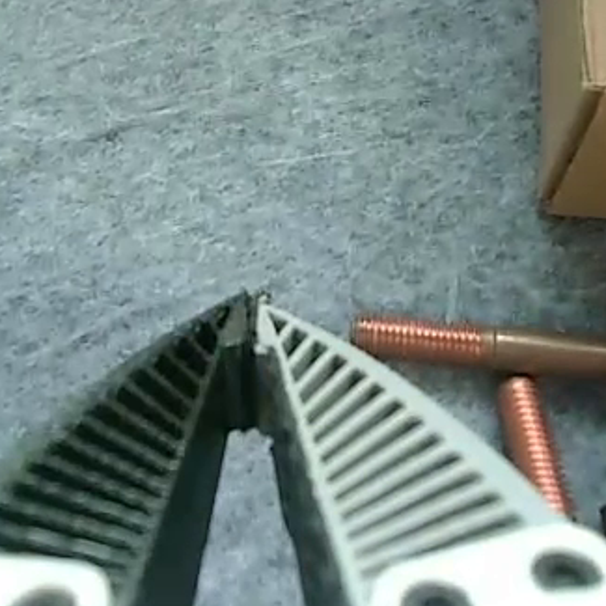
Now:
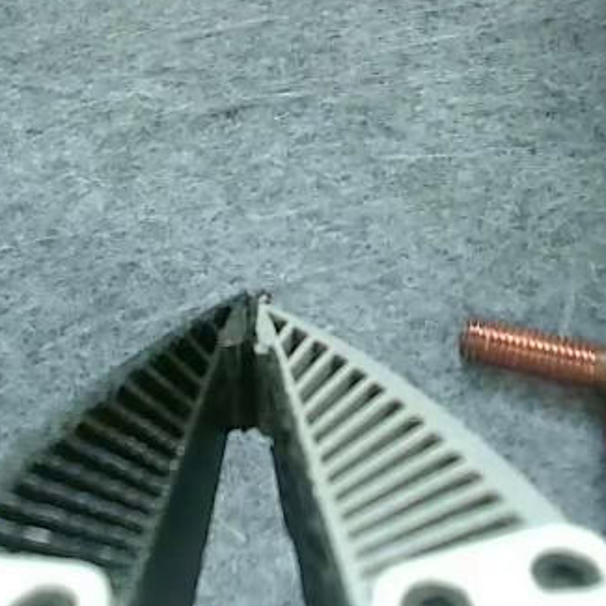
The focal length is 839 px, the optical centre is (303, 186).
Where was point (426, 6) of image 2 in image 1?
[295, 10]
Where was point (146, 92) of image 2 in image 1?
[23, 123]
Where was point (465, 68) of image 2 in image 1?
[337, 66]
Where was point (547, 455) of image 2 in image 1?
hidden
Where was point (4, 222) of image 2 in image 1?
out of view
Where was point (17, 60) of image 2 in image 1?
out of view
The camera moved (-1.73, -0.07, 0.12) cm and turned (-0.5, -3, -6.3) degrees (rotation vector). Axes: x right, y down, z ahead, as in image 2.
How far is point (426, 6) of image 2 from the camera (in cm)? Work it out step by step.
Match in image 1: (295, 10)
Lens distortion: small
Without the rotation = (295, 10) rotated by (0.5, 3, 6.3) degrees = (359, 5)
Shift in x = 359 - 426 = -67 px
Pixels from centre = 359 - 303 = 56 px
Depth = (focal length * move right - pixels from centre * move ahead) / shift = (839 * (-1.73) - 56 * 0.12) / (-67) = (-1451.47 - 6.72) / (-67) = -1458.19 / (-67) = 21.8 cm
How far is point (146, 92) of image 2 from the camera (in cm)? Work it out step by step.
Match in image 1: (23, 123)
Lens distortion: small
Without the rotation = (23, 123) rotated by (0.5, 3, 6.3) degrees = (80, 89)
Shift in x = 80 - 146 = -66 px
Pixels from centre = 80 - 303 = -223 px
Depth = (focal length * move right - pixels from centre * move ahead) / shift = (839 * (-1.73) - (-223) * 0.12) / (-66) = (-1451.47 - (-26.76)) / (-66) = -1424.71 / (-66) = 21.6 cm
